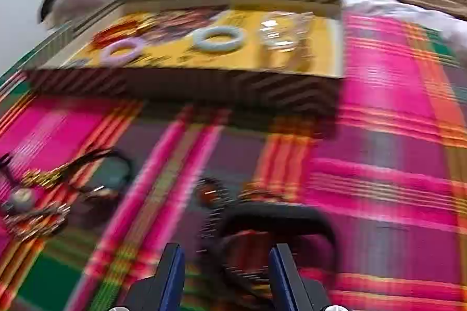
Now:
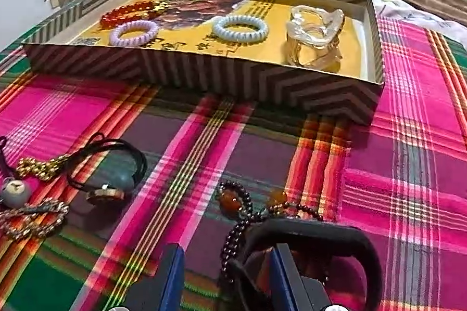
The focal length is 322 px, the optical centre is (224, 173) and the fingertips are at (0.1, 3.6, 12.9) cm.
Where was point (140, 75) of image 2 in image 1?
[128, 90]
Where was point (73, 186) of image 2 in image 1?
[72, 191]
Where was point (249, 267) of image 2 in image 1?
[225, 249]
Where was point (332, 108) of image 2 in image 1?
[300, 104]
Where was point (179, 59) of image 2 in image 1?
[162, 73]
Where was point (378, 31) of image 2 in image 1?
[347, 28]
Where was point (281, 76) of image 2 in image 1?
[252, 80]
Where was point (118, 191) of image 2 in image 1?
[110, 191]
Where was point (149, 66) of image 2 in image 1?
[136, 82]
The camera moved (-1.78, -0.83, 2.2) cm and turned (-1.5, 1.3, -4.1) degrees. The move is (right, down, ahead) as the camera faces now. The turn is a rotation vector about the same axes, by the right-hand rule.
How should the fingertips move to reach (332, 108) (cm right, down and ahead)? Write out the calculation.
Match in image 1: (300, 104)
Lens distortion: too large to triangulate
Depth ≈ 20.6 cm
Right of the camera ≈ 7.3 cm
Down from the camera ≈ -4.4 cm
Offset = (right, down, depth) − fingertips = (7.3, -4.4, 20.6) − (0.1, 3.6, 12.9) = (7.2, -8.0, 7.7) cm
Between the fingers? no
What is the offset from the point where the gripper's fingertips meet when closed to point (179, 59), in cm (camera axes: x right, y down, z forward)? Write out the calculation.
Match in image 1: (162, 73)
Lens distortion: too large to triangulate
Depth ≈ 21.5 cm
Right of the camera ≈ -3.1 cm
Down from the camera ≈ -8.0 cm
Offset = (right, down, depth) − fingertips = (-3.1, -8.0, 21.5) − (0.1, 3.6, 12.9) = (-3.2, -11.6, 8.6) cm
Between the fingers? no
